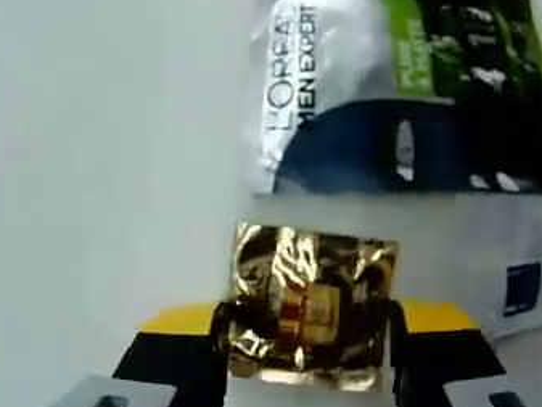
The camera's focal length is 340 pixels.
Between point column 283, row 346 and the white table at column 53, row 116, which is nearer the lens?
point column 283, row 346
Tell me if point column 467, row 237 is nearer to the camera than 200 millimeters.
yes
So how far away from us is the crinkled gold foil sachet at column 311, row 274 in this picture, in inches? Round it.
5 inches
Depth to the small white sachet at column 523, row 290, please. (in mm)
118 millimeters
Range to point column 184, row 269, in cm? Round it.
14 centimeters
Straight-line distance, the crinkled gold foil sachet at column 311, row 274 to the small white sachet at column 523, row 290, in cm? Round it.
10 centimeters
